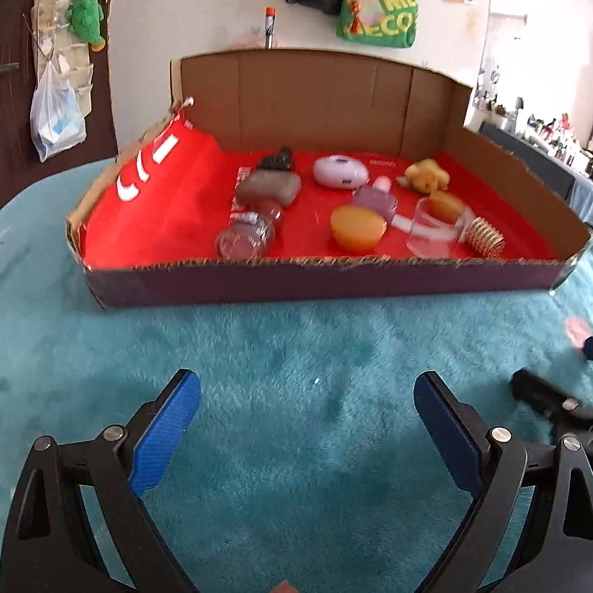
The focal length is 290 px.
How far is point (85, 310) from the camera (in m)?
0.14
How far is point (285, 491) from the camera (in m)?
0.09
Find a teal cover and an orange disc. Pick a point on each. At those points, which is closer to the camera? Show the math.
Teal cover: pixel (289, 364), depth ≈ 13.3 cm
Orange disc: pixel (357, 227), depth ≈ 18.1 cm
Comparison: 13.3 < 18.1
Closer: teal cover
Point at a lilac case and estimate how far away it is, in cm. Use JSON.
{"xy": [339, 170], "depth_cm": 24.1}
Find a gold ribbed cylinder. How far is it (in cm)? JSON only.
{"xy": [485, 237], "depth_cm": 19.3}
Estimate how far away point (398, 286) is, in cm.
15.2
